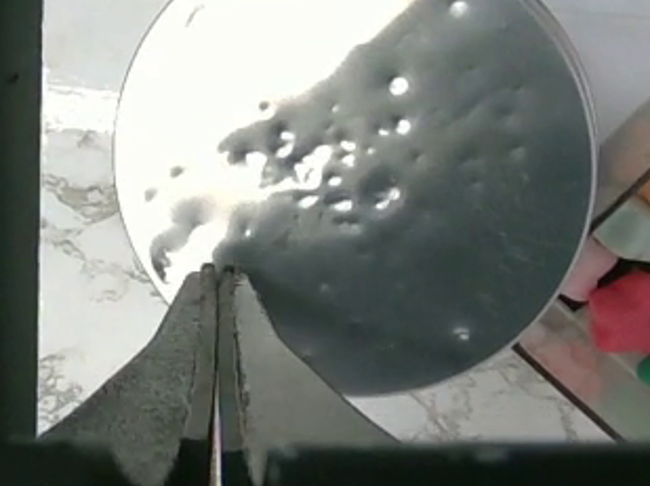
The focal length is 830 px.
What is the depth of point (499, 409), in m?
0.250
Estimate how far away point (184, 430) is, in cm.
7.9
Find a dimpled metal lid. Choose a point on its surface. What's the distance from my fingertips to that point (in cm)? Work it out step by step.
Where the fingertips would meet: pixel (219, 296), depth ≈ 14.9 cm
Dimpled metal lid: pixel (356, 116), depth ≈ 13.4 cm
Forward = object depth − fingertip depth = 13.4 − 14.9 = -1.5 cm
Right of the fingertips ≈ 2.2 cm
Down from the fingertips ≈ -3.1 cm
Straight-line distance = √(forward² + right² + down²) = √((-1.5)² + 2.2² + (-3.1)²) = 4.1 cm
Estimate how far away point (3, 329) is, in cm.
30.3
